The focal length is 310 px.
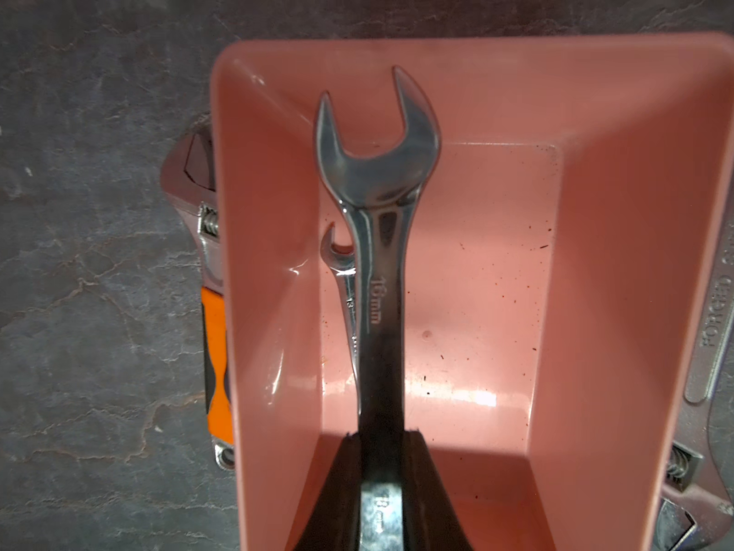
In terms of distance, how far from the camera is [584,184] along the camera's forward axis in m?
0.148

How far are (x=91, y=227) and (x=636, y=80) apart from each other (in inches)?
11.77

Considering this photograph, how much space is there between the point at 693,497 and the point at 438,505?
0.221 metres

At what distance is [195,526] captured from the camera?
0.248 meters

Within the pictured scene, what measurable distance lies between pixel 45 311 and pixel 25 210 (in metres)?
0.066

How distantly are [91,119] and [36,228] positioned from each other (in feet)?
0.272

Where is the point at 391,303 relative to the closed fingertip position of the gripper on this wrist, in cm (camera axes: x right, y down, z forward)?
(0.1, -4.3, -1.5)

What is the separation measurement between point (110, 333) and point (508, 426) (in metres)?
0.277

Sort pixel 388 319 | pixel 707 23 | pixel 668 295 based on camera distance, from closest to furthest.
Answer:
pixel 388 319 → pixel 668 295 → pixel 707 23

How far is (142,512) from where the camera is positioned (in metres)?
0.253

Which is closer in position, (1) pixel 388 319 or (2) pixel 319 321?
(1) pixel 388 319

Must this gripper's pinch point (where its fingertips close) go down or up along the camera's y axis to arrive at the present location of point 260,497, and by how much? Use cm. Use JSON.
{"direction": "down", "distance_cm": 3.9}

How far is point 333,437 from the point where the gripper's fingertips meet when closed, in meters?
0.130

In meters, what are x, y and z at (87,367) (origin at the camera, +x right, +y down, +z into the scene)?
(-0.202, 0.062, 0.235)

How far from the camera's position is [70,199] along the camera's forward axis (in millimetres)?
213

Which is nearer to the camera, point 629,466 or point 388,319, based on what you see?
point 388,319

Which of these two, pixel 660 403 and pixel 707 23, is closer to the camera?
pixel 660 403

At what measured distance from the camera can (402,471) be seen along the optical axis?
80 millimetres

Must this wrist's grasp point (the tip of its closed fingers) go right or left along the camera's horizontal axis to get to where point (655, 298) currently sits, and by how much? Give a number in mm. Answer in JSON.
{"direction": "right", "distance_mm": 100}

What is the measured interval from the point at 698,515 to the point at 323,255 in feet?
0.874

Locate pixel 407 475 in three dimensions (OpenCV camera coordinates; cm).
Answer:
(1.0, 4.6, 7.6)

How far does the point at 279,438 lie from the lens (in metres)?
0.152

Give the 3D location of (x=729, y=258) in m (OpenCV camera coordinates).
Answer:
(0.195, -0.009, 0.155)

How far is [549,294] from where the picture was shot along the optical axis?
0.174 m

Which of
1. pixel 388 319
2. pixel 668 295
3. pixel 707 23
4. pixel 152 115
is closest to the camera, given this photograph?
pixel 388 319

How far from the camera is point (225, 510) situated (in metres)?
0.241

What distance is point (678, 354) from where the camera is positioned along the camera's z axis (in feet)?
0.319
